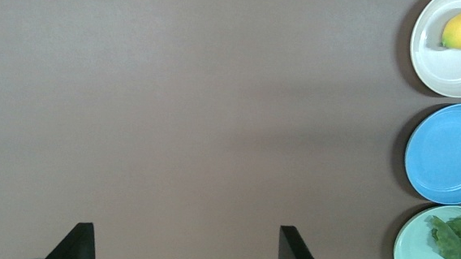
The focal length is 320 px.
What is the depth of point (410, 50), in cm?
54.5
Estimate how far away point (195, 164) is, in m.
0.61
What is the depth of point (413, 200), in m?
0.63
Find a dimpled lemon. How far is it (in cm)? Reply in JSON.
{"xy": [452, 39], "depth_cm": 52.3}
